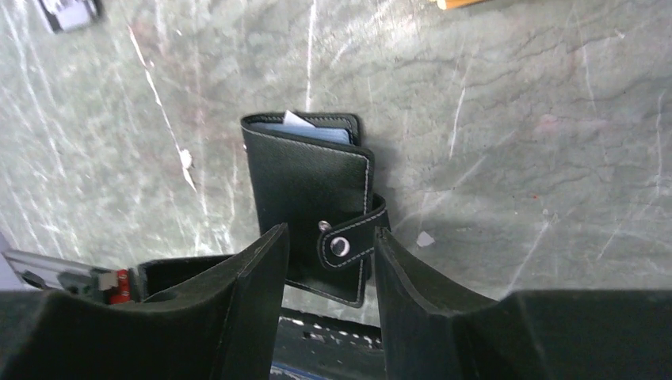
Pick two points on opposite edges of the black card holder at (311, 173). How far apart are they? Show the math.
Physical size ~ 11.3 cm
Opposite edges: (304, 114), (338, 301)
Size in pixels = sqrt((338 - 304)**2 + (301 - 114)**2) = 190 px
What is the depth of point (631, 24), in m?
0.113
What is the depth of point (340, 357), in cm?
26.5
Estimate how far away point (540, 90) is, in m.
0.132
